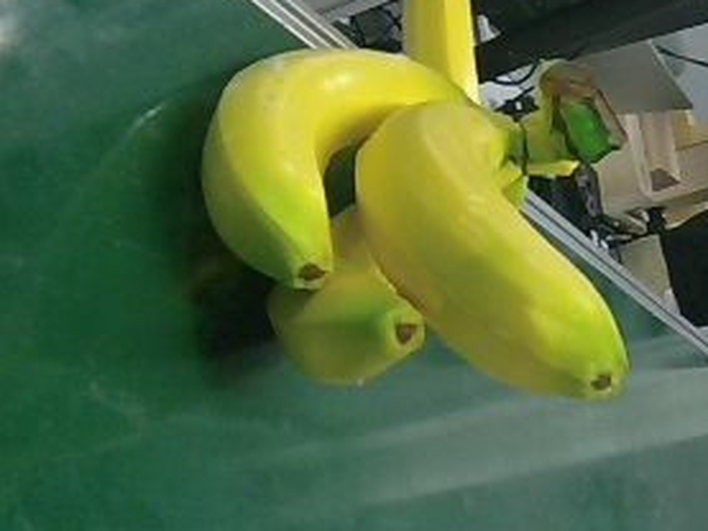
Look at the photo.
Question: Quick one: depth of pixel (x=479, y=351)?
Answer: Pixel (x=479, y=351) sits about 39.2 cm away.

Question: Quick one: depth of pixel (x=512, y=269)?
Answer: Pixel (x=512, y=269) sits about 37.7 cm away.

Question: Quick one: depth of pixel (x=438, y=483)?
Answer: Pixel (x=438, y=483) sits about 49.8 cm away.

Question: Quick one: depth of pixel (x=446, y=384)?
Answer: Pixel (x=446, y=384) sits about 53.4 cm away.

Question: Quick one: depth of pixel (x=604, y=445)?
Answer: Pixel (x=604, y=445) sits about 74.1 cm away.

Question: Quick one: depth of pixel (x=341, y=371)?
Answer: Pixel (x=341, y=371) sits about 40.1 cm away.

